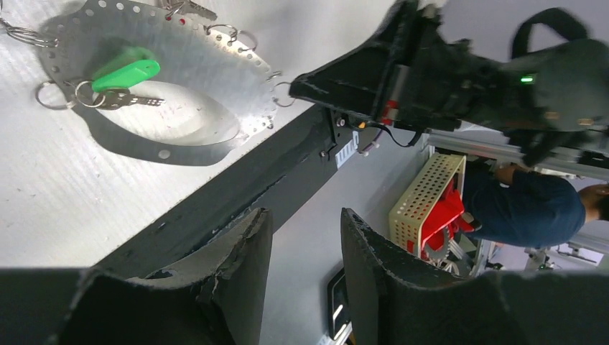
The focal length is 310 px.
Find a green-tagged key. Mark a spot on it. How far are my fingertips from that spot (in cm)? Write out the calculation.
Where the fingertips would meet: at (305, 213), depth ≈ 14.9 cm
Green-tagged key: at (142, 70), depth ≈ 23.0 cm
Forward = object depth - fingertip depth = 23.0 - 14.9 = 8.1 cm
Right of the fingertips ≈ -12.2 cm
Down from the fingertips ≈ -9.6 cm
Distance = sqrt(forward^2 + right^2 + down^2) = sqrt(8.1^2 + (-12.2)^2 + (-9.6)^2) = 17.5 cm
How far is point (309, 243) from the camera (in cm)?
49.5
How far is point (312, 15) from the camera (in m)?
0.381
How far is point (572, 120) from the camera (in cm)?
19.9
